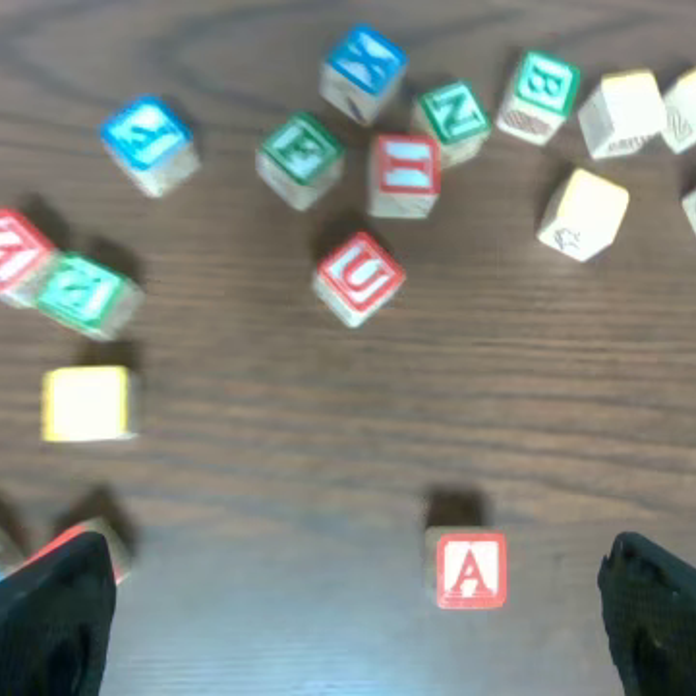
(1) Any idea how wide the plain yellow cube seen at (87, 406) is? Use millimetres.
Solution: 34 mm.
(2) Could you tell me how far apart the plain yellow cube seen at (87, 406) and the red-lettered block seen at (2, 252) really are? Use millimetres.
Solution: 79 mm.
